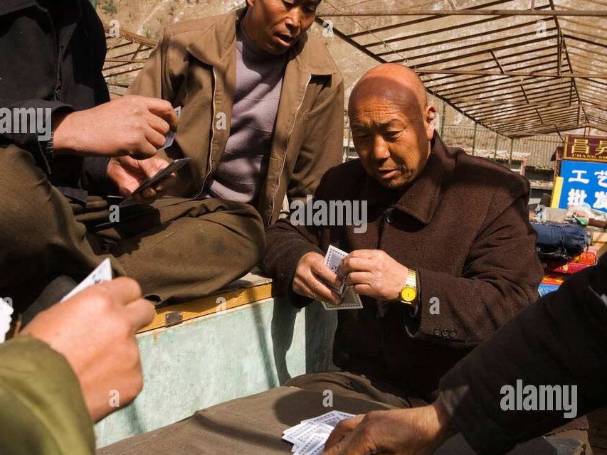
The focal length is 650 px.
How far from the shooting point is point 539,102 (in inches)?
691

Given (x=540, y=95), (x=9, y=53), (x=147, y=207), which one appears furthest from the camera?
(x=540, y=95)

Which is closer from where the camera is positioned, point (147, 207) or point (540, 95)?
point (147, 207)

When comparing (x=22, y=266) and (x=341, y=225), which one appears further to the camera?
(x=341, y=225)

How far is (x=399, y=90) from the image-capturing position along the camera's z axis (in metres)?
2.78

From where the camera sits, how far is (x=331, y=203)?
120 inches

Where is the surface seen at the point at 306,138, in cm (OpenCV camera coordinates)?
(2, -47, 346)

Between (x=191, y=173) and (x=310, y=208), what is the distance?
599 mm

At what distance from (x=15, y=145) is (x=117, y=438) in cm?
104

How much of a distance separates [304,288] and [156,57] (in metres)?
1.45

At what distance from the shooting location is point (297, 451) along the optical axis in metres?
1.82

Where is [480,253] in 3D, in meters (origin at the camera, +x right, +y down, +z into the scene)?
(0.73, 0.11, 2.64)

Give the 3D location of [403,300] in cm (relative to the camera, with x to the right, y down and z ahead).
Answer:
(38, 28, 245)

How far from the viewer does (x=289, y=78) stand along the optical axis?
3312 mm

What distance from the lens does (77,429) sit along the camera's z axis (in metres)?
0.82

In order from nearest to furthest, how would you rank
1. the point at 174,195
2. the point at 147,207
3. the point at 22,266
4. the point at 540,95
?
the point at 22,266 → the point at 147,207 → the point at 174,195 → the point at 540,95

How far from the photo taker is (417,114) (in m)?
2.77

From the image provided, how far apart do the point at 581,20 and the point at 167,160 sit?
10.5 meters

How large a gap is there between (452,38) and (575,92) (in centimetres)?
717

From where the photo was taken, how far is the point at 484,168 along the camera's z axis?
280 centimetres

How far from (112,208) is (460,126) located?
2454 cm

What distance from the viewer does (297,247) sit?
2.93 meters

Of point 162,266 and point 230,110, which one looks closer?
point 162,266
